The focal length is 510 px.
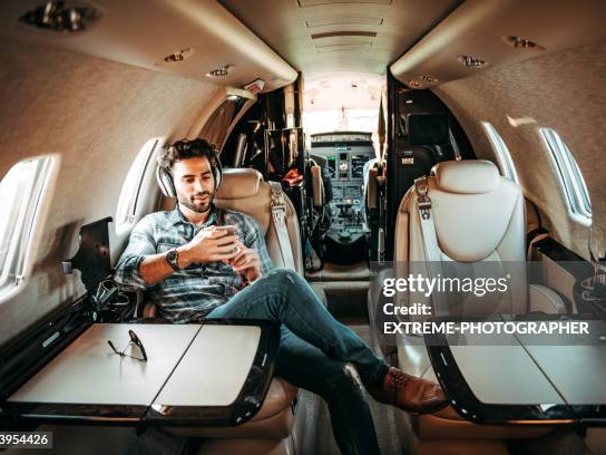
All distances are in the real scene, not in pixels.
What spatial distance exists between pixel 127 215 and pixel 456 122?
11.6 ft

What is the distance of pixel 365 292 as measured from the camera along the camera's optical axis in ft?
15.0

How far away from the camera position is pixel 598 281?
2471 mm

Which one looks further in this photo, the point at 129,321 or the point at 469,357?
the point at 129,321

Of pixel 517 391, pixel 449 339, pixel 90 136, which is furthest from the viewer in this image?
pixel 90 136

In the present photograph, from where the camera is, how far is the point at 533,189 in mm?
4031

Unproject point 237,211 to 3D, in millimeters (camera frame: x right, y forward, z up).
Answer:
(-398, 3149, 99)

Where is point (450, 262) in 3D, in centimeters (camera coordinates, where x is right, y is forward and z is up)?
(85, 296, -20)

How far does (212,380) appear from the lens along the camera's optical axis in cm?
177

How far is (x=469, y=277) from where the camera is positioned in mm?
2976

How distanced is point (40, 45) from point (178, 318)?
4.82 ft

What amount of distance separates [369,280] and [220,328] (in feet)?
10.6

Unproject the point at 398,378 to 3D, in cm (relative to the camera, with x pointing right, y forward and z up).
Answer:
(42, 224, -66)

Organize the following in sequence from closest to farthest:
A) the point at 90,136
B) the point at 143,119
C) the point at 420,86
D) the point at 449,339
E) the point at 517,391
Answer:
the point at 517,391 < the point at 449,339 < the point at 90,136 < the point at 143,119 < the point at 420,86

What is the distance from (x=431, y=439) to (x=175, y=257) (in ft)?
4.60

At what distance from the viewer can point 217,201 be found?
10.5 ft

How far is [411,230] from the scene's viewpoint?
2935mm

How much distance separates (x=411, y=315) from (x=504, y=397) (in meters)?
1.20

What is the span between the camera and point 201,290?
8.79 ft

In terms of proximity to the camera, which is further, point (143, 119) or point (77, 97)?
point (143, 119)

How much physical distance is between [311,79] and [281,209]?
425cm

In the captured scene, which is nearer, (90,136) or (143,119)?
(90,136)

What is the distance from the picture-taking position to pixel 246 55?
3.11 meters
